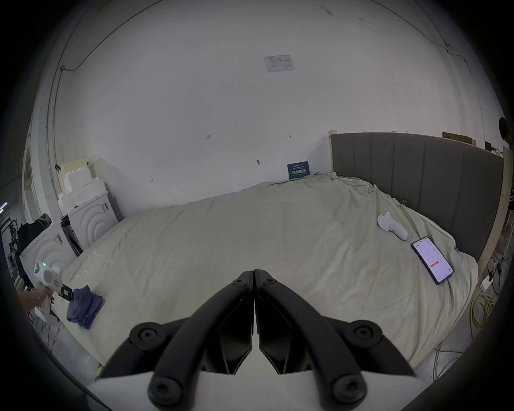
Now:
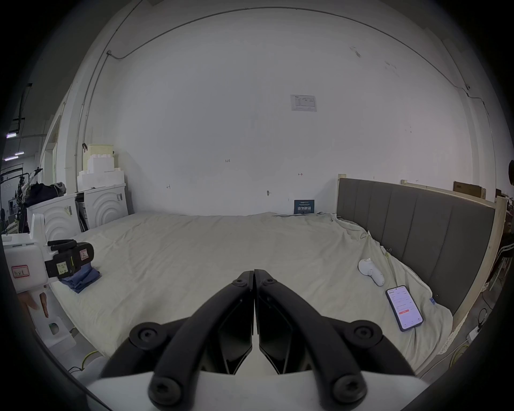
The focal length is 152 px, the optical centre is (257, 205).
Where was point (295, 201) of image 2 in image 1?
[289, 166]
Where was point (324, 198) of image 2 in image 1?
[318, 158]
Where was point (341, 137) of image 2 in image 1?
[325, 93]
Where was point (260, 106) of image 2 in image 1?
[232, 74]
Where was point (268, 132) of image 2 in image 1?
[247, 98]
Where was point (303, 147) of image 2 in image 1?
[287, 108]
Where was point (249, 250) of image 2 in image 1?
[256, 226]
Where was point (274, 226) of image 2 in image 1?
[274, 195]
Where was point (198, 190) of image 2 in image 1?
[183, 176]
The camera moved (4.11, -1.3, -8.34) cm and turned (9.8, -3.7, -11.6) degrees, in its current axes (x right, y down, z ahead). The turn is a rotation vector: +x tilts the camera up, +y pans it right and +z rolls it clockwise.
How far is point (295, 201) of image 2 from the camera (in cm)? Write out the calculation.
Match in image 1: (289, 166)
Lens distortion: small
With the camera's turn undone = (289, 166) rotated by (-9.8, 3.7, 11.6) degrees = (303, 200)
Disparity in x = 303 − 295 = 8 px, too small to triangulate
Estimated depth ≈ 126.3 cm
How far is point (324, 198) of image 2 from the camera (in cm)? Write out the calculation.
Match in image 1: (318, 158)
Lens distortion: too large to triangulate
Estimated depth ≈ 123.1 cm
